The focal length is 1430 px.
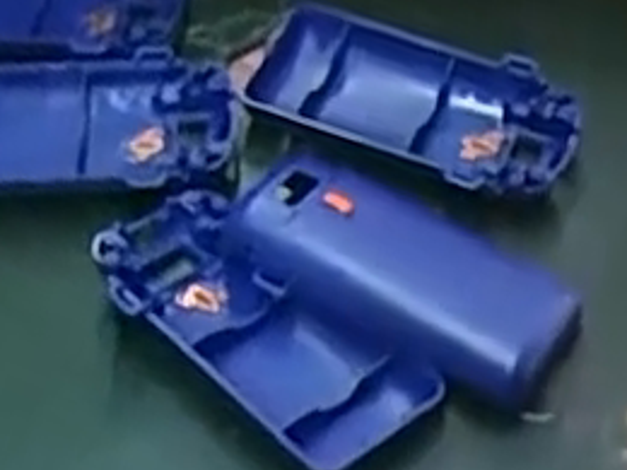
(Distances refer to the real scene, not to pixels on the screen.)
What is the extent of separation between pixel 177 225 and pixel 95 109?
54 millimetres

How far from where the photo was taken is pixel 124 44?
428mm

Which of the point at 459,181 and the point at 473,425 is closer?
the point at 473,425

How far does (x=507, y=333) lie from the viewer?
360 mm

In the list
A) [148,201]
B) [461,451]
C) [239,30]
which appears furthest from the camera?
[239,30]

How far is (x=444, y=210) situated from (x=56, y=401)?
0.116 meters

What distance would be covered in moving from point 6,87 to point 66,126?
23 millimetres

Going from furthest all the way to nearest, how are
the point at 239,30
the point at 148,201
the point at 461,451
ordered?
the point at 239,30
the point at 148,201
the point at 461,451

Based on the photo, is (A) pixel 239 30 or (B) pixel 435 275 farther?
(A) pixel 239 30

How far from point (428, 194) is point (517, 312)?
4.9 centimetres

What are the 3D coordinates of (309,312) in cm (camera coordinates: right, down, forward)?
(-0.1, 2.0, 37.6)

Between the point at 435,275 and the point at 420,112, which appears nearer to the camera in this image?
the point at 435,275

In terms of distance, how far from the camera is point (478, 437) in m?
0.358

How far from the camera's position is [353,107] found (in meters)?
0.420

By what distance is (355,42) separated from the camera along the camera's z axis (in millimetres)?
439

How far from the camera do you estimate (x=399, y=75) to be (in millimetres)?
428

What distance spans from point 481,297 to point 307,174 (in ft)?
0.199

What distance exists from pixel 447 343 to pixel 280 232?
2.12 inches

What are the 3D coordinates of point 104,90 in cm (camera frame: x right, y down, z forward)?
(-6.1, -4.2, 43.0)

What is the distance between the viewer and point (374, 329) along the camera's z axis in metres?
0.367

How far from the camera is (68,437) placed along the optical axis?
36.2 cm

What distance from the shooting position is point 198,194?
0.398 m

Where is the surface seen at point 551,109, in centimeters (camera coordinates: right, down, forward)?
(6.9, -3.7, 41.4)
